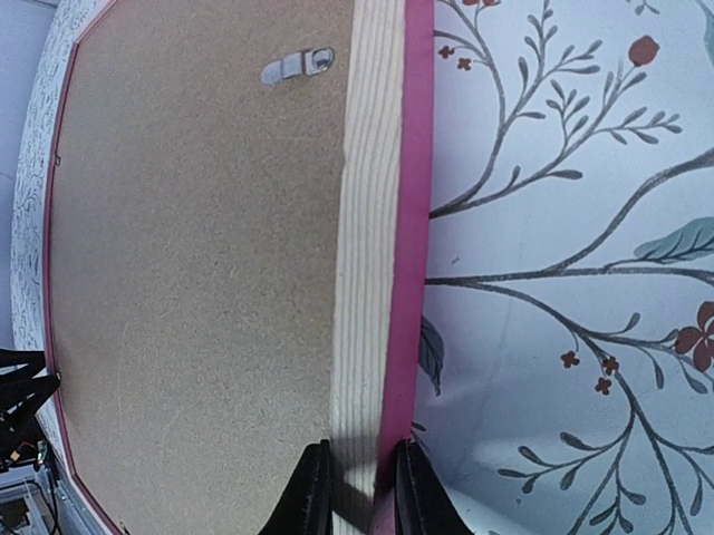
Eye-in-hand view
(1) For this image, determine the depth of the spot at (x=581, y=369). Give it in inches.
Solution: 3.0 in
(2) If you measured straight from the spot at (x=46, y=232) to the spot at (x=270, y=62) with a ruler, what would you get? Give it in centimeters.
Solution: 28.0 cm
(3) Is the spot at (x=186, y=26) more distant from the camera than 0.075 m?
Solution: Yes
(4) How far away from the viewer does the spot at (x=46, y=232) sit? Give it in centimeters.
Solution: 25.2 cm
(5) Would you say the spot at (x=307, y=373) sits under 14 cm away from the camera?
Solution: Yes
